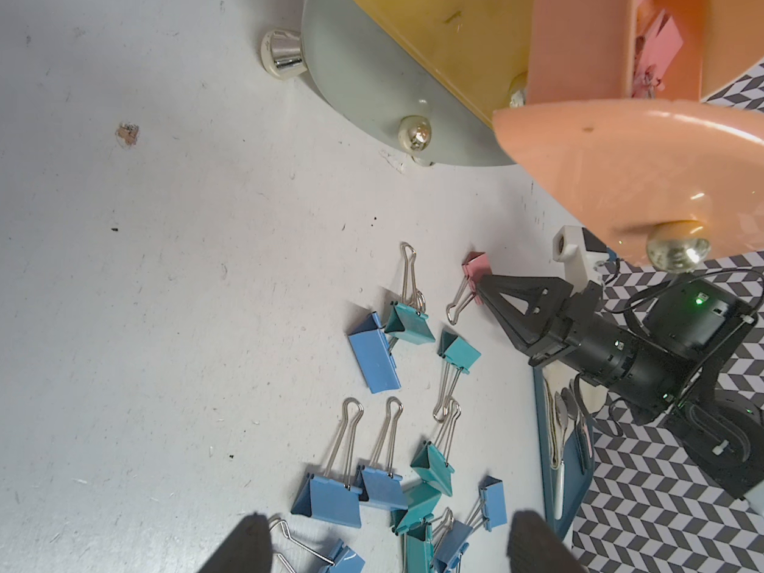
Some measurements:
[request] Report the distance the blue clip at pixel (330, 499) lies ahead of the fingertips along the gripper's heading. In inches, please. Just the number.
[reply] 5.0
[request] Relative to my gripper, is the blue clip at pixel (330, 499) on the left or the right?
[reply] left
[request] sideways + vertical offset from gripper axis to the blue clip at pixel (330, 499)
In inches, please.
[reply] left: 1.0 and down: 6.3
